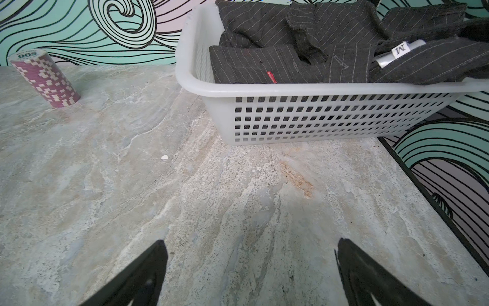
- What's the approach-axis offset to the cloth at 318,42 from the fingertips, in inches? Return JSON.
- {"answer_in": 10.0}
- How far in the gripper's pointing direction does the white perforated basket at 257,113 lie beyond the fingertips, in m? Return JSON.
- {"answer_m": 0.110}
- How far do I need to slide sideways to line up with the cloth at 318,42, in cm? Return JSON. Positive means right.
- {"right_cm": 11.0}
